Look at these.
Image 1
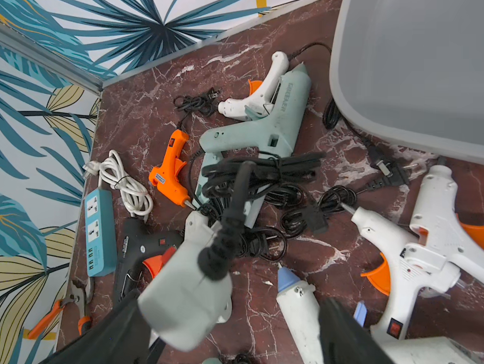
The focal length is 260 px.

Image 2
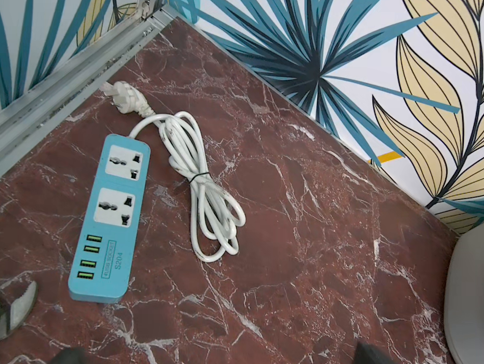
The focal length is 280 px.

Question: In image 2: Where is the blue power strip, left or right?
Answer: Left.

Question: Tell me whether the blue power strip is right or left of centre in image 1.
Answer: Left.

